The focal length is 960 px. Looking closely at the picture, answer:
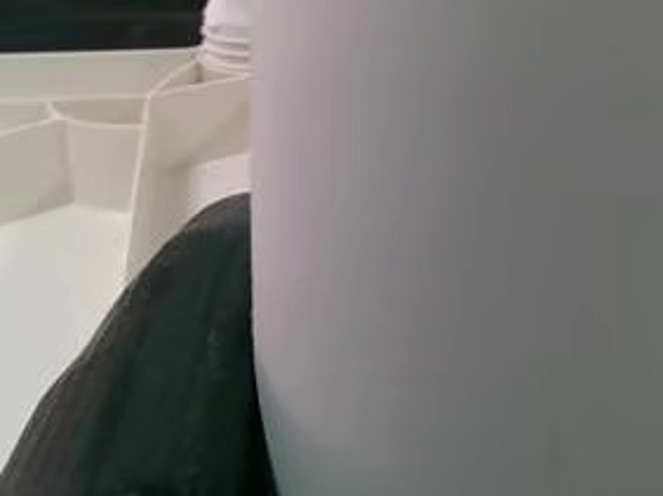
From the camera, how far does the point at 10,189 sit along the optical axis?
327mm

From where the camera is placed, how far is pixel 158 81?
0.378 metres

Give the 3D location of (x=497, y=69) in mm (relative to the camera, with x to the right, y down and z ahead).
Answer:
(9, -10, 51)

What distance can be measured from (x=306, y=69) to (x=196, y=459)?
24 mm

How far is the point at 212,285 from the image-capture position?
69 mm

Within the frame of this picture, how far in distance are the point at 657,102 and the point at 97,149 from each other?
11.97 inches

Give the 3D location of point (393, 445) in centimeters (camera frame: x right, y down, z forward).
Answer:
(0.4, 1.2, 5.9)

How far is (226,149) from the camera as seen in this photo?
0.344 m

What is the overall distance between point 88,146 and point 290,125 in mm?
294

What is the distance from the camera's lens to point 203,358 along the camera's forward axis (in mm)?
64

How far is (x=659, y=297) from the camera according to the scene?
0.179 feet

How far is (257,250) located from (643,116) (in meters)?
0.026

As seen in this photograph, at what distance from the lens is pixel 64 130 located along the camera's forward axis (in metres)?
0.340

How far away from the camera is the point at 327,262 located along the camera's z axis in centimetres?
5.8

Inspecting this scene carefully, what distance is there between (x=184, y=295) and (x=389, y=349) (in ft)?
0.059

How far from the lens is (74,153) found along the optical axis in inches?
13.35

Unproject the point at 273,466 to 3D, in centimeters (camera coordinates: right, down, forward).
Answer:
(-0.4, 1.4, 6.6)
